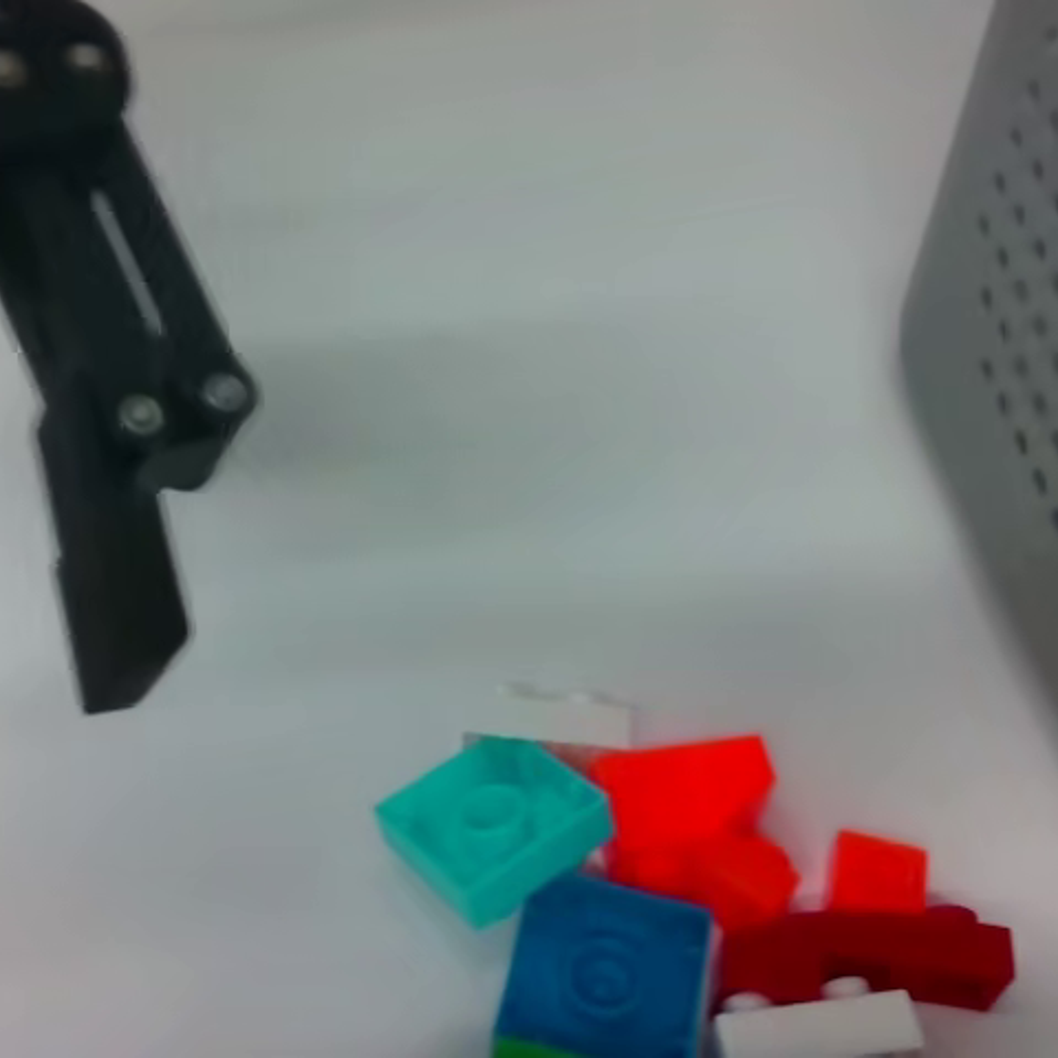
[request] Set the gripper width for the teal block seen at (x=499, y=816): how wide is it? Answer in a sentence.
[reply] The teal block seen at (x=499, y=816) has a width of 34 mm.
